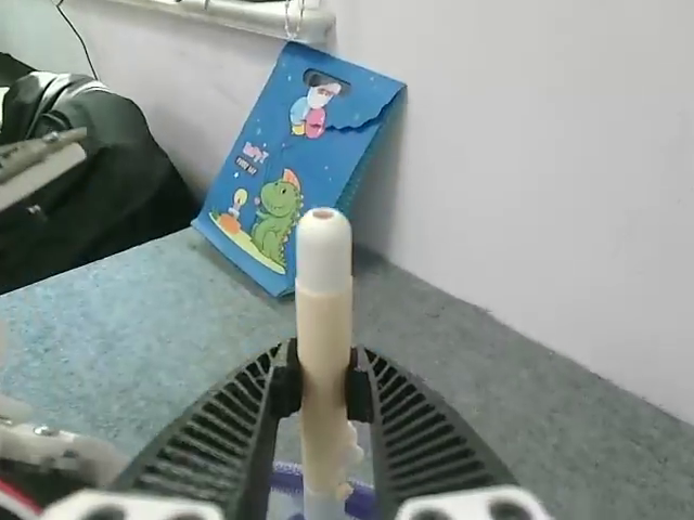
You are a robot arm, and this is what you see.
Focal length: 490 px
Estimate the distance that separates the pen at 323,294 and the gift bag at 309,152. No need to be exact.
The distance is about 46 centimeters.
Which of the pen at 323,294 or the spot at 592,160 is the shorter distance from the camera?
That's the pen at 323,294.
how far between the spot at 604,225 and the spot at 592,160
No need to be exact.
6 centimeters or so.
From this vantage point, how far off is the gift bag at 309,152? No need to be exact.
Maybe 56 centimeters.
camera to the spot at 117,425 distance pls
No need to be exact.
Depth: 40 centimeters.
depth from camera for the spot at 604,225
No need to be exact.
Looks like 42 centimeters.
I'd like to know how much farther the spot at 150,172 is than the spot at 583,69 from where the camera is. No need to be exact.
About 36 centimeters.
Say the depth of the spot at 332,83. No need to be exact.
It's 55 centimeters away.
